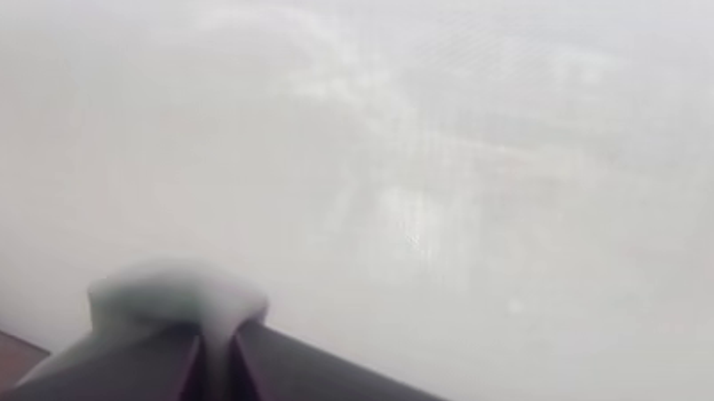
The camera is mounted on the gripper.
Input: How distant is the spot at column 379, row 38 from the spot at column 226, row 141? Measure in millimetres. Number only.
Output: 151
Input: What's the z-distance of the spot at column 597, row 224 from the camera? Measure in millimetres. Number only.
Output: 407
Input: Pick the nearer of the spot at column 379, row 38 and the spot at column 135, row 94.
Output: spot at column 379, row 38
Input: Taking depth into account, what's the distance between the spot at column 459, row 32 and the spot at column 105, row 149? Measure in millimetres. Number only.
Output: 321
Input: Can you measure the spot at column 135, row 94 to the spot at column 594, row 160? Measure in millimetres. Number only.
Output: 349
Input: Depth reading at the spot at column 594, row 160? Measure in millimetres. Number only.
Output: 384
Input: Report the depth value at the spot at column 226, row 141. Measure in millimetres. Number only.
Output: 462
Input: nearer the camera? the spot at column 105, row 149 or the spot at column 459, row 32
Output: spot at column 459, row 32
